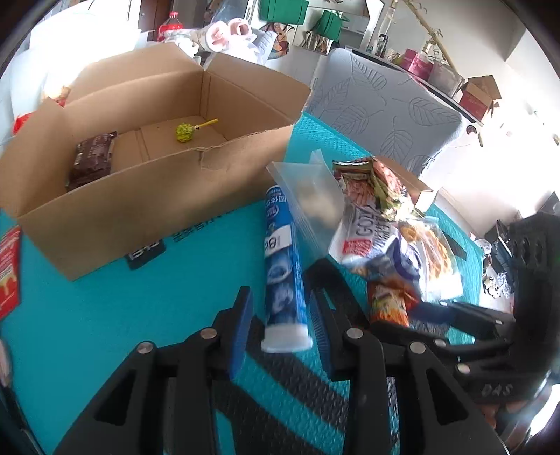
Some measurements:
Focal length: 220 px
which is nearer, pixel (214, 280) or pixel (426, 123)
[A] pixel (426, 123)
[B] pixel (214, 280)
[B] pixel (214, 280)
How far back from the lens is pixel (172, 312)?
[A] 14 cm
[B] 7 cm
[A] 14 cm
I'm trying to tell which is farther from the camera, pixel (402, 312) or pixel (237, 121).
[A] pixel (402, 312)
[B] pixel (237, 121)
[B] pixel (237, 121)
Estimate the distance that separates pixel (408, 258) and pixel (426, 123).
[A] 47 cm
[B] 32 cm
[A] 47 cm
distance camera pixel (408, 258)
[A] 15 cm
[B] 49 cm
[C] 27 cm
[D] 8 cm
[A] 15 cm
